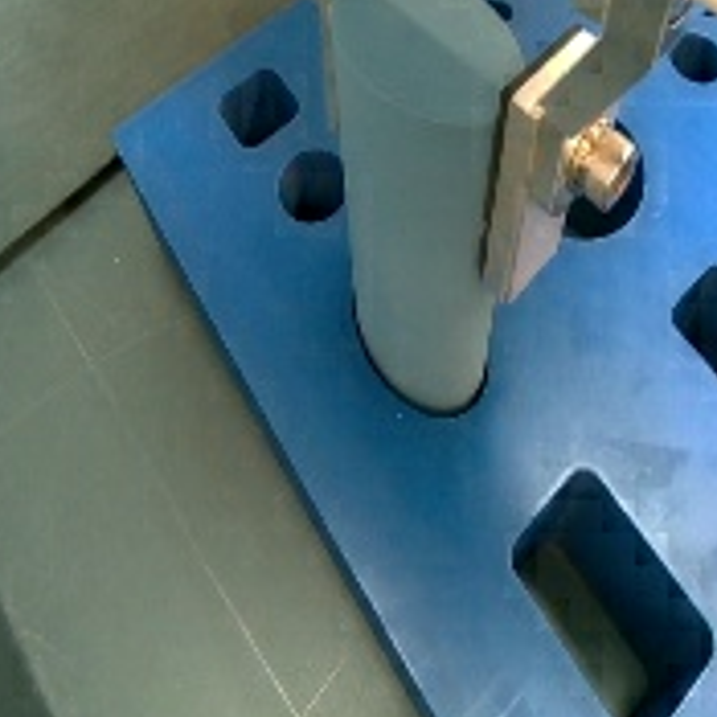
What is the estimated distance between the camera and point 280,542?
0.694 feet

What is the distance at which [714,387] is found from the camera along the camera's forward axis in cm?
16.5

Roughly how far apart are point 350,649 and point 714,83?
0.593 ft

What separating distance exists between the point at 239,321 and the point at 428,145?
0.089 metres

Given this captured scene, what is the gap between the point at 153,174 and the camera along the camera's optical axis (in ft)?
0.681

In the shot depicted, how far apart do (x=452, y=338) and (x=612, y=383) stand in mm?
50

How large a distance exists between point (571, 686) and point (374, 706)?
6.8 centimetres

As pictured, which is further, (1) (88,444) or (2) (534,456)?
(1) (88,444)

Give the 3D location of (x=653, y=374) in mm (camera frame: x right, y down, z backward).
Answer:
(79, 3, -168)

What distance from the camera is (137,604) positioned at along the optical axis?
0.209 meters

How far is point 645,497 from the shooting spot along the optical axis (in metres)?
0.156

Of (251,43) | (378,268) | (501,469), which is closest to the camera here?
(378,268)

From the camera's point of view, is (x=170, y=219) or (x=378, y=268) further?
(x=170, y=219)

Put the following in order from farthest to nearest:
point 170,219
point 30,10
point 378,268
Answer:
point 30,10, point 170,219, point 378,268

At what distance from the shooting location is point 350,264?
0.188 m

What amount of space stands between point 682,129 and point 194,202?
156mm

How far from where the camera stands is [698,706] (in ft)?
0.457

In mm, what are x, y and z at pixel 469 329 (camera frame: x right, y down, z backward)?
(26, -5, -149)

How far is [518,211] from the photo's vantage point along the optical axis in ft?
0.373

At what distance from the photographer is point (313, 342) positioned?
0.180 metres

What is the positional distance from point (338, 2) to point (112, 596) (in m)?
0.158

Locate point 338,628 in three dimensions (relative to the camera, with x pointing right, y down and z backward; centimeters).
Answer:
(-0.6, 6.2, -20.0)
